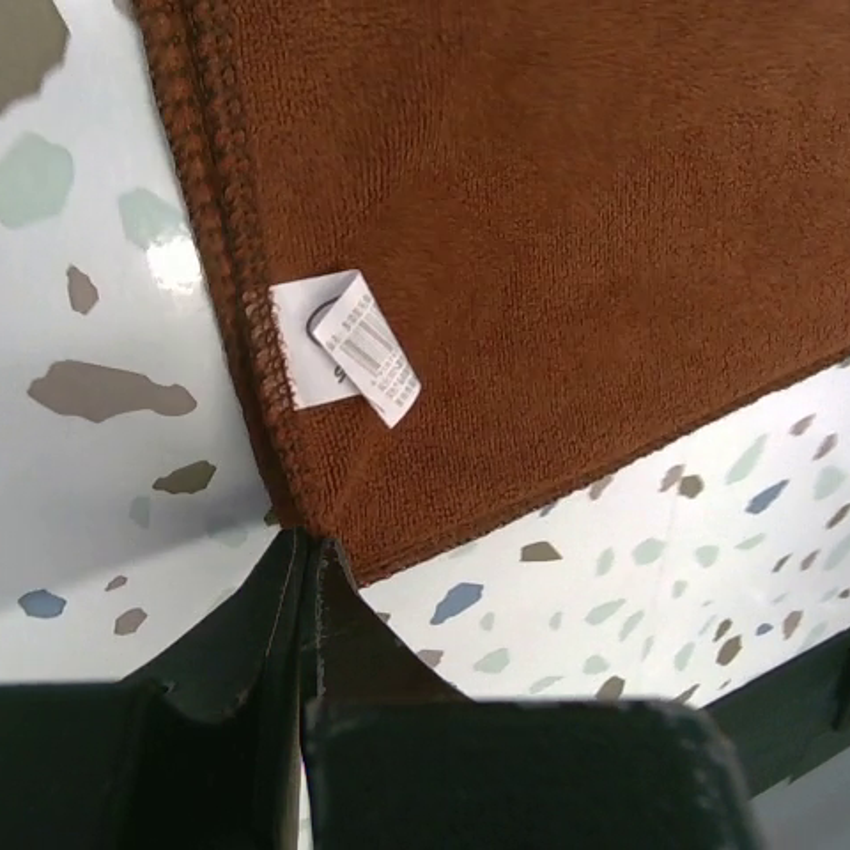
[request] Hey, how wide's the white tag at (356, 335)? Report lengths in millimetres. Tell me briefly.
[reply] Edge to edge, the white tag at (356, 335) spans 13 millimetres.
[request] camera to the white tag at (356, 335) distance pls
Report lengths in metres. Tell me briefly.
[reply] The distance between the lens and the white tag at (356, 335) is 0.145 metres.
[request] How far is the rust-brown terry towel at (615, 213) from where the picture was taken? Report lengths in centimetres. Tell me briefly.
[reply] The camera sees the rust-brown terry towel at (615, 213) at a depth of 16.0 centimetres.
